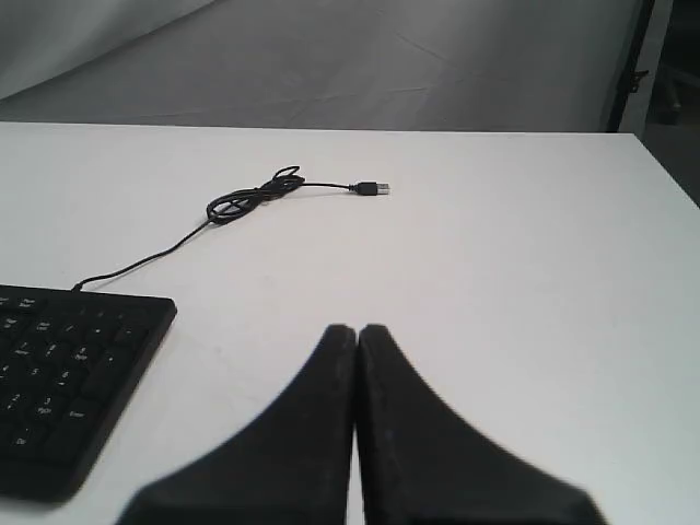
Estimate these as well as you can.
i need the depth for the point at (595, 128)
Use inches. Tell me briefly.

In camera coordinates, the point at (595, 128) has a depth of 44.5 inches.

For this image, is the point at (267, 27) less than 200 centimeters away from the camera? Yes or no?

yes

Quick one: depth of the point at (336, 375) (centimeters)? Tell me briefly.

In this image, the depth of the point at (336, 375) is roughly 9.1 centimeters.

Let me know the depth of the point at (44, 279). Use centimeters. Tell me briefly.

In camera coordinates, the point at (44, 279) has a depth of 42.7 centimeters.

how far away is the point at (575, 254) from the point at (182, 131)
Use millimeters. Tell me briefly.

A string stretched from the point at (182, 131) to the point at (575, 254) would measure 480 millimeters.

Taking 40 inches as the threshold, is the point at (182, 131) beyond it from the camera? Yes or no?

no

